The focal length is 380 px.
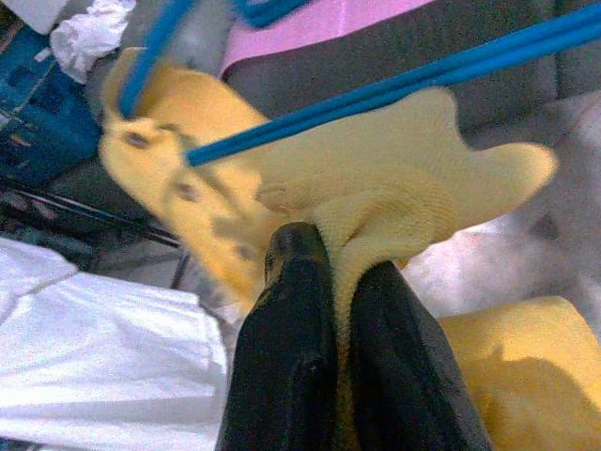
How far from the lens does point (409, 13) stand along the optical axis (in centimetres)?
52.3

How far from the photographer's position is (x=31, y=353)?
1.991 feet

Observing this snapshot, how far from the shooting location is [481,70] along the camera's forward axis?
0.110 meters

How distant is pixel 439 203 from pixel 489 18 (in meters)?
0.566

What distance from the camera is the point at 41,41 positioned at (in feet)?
3.003

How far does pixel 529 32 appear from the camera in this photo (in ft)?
0.343

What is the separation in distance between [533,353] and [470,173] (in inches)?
2.56

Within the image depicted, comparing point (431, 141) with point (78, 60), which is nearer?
point (431, 141)

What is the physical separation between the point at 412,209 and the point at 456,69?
0.055 metres

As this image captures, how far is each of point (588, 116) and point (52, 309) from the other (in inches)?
42.44

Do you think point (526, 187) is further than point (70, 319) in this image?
No

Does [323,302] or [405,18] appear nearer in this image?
[323,302]

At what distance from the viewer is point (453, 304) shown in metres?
0.723

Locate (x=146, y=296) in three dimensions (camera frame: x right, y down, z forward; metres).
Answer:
(-0.361, 0.159, 0.877)

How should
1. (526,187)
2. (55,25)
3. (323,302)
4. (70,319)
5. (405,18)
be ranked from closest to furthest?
(323,302), (526,187), (405,18), (70,319), (55,25)

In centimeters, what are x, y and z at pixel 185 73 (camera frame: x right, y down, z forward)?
(-6.1, -8.1, 19.8)

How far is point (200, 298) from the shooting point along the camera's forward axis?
1162mm

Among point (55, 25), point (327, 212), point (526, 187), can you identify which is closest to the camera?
point (327, 212)

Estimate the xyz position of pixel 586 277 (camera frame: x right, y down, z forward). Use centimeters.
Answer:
(47.3, 8.2, 61.9)

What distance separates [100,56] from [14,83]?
231mm

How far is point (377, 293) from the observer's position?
65mm

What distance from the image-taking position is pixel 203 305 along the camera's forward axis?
1.140 meters

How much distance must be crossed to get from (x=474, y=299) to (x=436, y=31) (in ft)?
1.537
